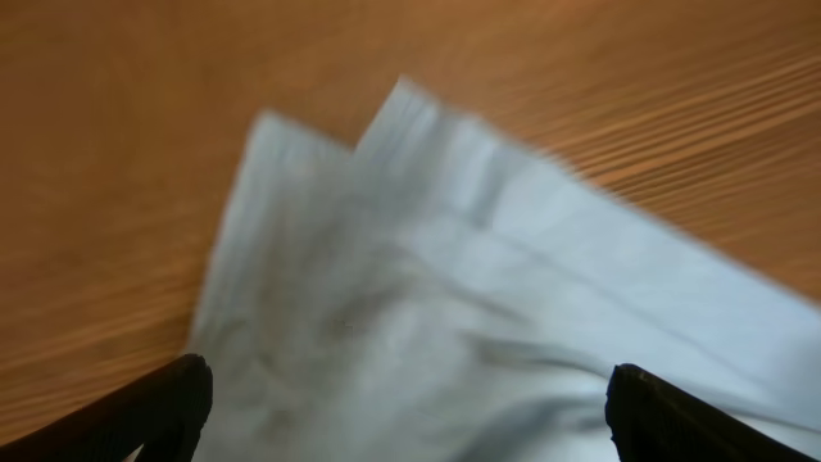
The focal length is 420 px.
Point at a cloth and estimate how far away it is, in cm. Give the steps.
Location: (438, 282)
Opposite edges: (208, 272), (752, 272)
Span in the image = 752 − 208 = 544 px
True span ≈ 25.6 cm
Distance = focal length × true span ÷ span in the image = 420 × 25.6 ÷ 544 = 19.8 cm
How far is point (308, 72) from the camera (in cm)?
19.1
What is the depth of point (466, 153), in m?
0.194
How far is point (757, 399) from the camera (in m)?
0.197
